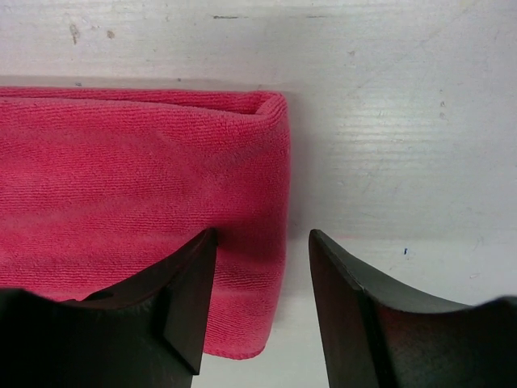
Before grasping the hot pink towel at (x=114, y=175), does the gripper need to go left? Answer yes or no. Yes
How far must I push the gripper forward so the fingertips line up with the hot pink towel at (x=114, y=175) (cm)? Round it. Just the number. 2
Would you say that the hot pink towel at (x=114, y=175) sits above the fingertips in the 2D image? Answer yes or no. Yes
